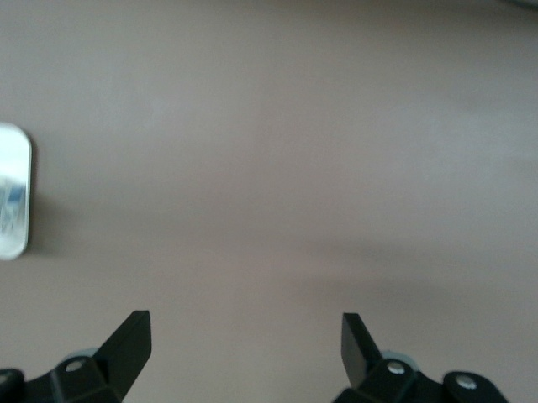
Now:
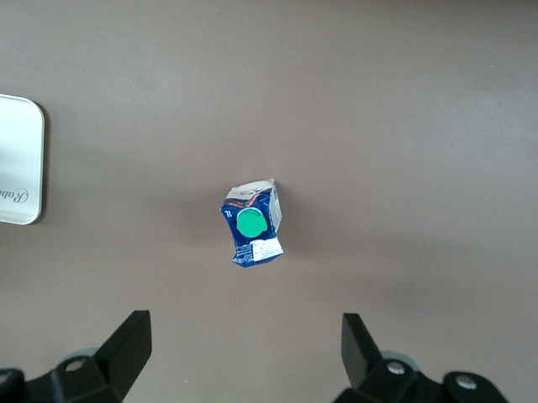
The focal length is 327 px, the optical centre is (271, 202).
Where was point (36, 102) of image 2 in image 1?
[23, 128]
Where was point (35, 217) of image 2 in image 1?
[21, 252]
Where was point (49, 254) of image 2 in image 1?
[36, 287]
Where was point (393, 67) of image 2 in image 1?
[384, 92]
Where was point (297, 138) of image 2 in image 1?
[292, 162]
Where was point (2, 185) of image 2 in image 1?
out of view
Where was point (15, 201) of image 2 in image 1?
[0, 234]
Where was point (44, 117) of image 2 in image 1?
[32, 143]
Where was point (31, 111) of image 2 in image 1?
[17, 139]
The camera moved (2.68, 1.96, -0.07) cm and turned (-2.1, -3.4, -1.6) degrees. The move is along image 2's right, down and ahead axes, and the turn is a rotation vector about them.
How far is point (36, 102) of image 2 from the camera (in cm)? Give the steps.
In image 1: (23, 128)
Lens distortion: small
Without the rotation = (23, 128) rotated by (2.1, 3.4, 1.6) degrees = (52, 112)
Disparity in x = 52 - 36 = 16 px
Pixels from centre = 52 - 271 = -219 px
Depth = (focal length * move right - pixels from centre * move ahead) / disparity = (327 * 2.68 - (-219) * (-0.07)) / 16 = (876.36 - 15.33) / 16 = 861.03 / 16 = 53.8 cm
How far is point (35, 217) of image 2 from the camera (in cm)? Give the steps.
In image 1: (21, 252)
Lens distortion: small
Without the rotation = (21, 252) rotated by (2.1, 3.4, 1.6) degrees = (50, 232)
Disparity in x = 50 - 35 = 15 px
Pixels from centre = 50 - 271 = -221 px
Depth = (focal length * move right - pixels from centre * move ahead) / disparity = (327 * 2.68 - (-221) * (-0.07)) / 15 = (876.36 - 15.47) / 15 = 860.89 / 15 = 57.4 cm
